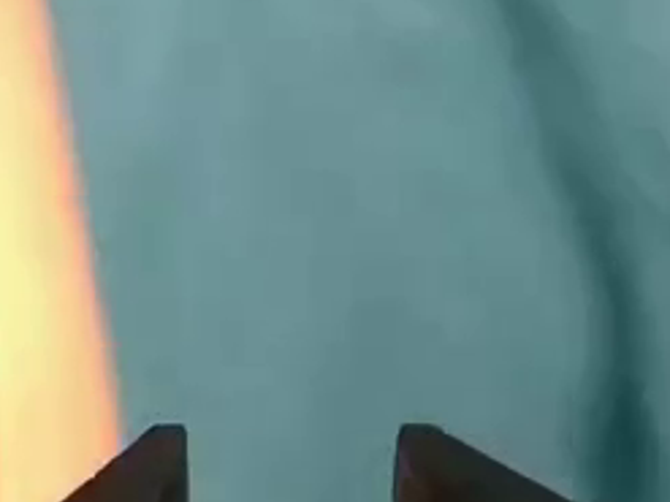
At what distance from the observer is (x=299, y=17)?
0.196 meters

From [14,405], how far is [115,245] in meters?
0.046

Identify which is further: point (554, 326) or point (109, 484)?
point (554, 326)

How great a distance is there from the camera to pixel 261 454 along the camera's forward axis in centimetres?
17.9

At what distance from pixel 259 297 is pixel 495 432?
0.056 meters

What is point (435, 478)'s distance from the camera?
0.090 metres

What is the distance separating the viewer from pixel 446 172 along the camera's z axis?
0.178 m

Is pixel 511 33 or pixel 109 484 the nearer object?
pixel 109 484

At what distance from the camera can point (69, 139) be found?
212 millimetres

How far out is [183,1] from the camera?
0.209m

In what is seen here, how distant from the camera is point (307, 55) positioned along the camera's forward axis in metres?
0.194

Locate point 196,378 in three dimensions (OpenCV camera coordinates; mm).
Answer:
(-30, 28, 187)

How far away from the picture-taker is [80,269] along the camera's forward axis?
20.3 centimetres

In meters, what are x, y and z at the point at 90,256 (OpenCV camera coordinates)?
(-0.058, 0.001, 0.203)

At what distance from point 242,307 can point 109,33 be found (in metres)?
0.079

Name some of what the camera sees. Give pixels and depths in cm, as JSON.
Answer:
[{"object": "towel", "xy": [581, 99], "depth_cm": 17.3}]

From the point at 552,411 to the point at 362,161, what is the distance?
0.203ft
